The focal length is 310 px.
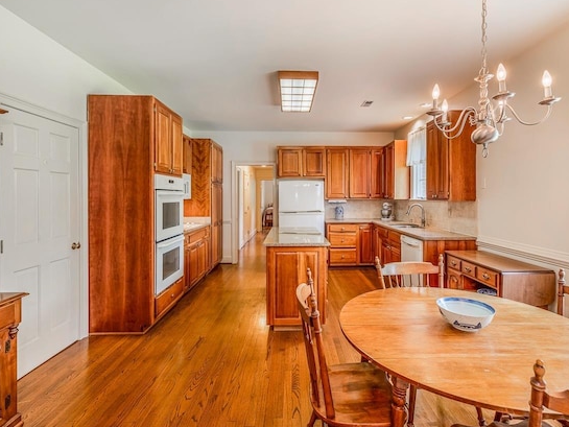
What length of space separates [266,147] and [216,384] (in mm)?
4776

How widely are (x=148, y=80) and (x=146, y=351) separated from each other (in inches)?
115

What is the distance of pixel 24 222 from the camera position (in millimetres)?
2294

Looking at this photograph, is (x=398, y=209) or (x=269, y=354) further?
(x=398, y=209)

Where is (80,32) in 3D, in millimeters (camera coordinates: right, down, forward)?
(-1670, -1480, 2467)

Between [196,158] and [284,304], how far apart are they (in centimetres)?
329

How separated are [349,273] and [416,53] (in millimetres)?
3703

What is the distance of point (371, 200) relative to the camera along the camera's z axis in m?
6.47

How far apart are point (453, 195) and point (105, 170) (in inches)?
150

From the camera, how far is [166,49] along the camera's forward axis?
2.78 metres

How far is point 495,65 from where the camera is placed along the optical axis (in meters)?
3.23

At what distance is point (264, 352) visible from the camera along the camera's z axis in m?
2.70

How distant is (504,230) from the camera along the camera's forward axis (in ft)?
10.5

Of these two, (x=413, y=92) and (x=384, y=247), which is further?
(x=384, y=247)

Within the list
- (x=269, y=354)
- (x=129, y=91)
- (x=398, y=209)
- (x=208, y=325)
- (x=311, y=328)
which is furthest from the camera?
(x=398, y=209)

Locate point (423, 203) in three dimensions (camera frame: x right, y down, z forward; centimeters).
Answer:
(233, -18, 528)

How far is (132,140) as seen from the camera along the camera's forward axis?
2971 mm

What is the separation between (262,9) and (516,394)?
2518 mm

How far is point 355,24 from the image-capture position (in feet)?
7.94

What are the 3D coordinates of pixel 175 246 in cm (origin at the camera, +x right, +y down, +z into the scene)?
(-131, 40, 363)

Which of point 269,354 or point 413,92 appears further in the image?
point 413,92

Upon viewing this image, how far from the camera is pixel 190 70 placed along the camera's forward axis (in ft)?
10.6

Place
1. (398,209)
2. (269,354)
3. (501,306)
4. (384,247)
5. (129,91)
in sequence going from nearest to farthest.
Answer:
(501,306) < (269,354) < (129,91) < (384,247) < (398,209)
